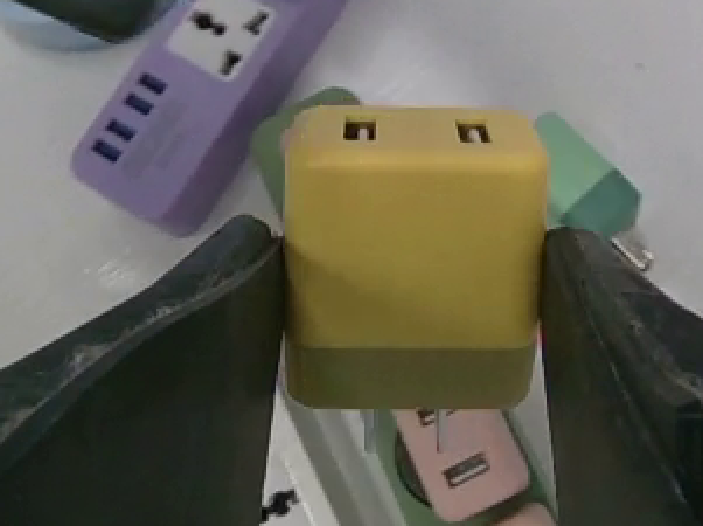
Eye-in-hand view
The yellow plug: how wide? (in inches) 1.5 inches
